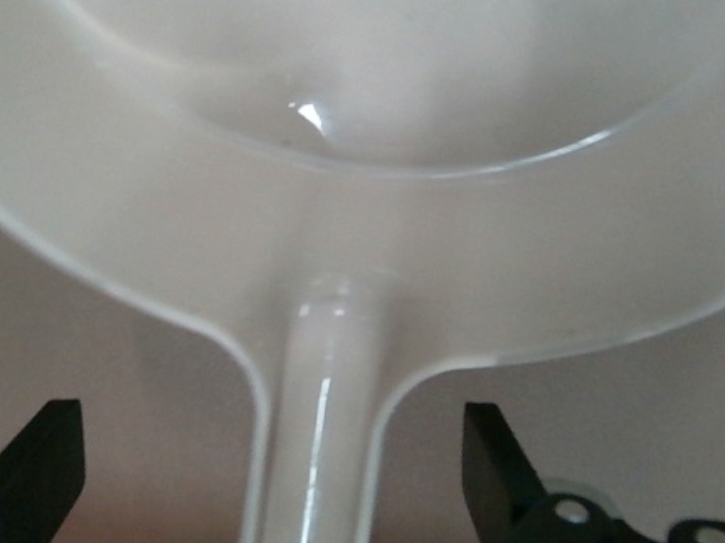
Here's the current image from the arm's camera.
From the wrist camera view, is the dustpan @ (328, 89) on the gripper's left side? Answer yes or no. No.
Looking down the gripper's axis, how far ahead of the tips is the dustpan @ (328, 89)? 1.9 cm.
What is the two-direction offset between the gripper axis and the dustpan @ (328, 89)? Right: 1.4 cm, up: 8.9 cm.
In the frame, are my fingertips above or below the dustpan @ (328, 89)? Below.
